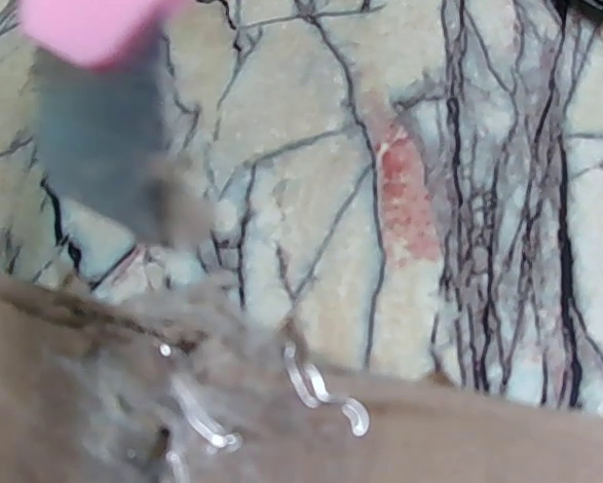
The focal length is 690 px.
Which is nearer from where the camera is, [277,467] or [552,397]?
[277,467]

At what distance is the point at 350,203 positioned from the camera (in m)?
0.289

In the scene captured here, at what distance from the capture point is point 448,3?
1.073ft

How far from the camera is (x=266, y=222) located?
29.4 cm

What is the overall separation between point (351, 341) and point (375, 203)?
0.060 metres

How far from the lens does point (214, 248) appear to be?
0.963 feet

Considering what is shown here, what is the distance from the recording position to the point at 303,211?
292 mm

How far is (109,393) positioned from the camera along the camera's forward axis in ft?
0.325

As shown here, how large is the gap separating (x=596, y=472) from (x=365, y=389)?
0.032 m

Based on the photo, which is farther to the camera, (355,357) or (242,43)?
(242,43)

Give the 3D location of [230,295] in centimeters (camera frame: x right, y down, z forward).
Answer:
(-2.9, 2.2, 28.2)

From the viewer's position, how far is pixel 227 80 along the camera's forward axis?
13.11 inches

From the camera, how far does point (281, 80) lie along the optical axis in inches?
12.81

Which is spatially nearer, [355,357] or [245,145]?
[355,357]

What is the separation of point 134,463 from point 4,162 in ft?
0.968

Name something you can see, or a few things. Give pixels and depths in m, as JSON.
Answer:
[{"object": "box", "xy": [408, 480], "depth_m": 0.079}]

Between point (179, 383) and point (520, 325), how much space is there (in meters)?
0.186

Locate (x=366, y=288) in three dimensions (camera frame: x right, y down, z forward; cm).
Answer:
(2.5, 1.8, 27.1)
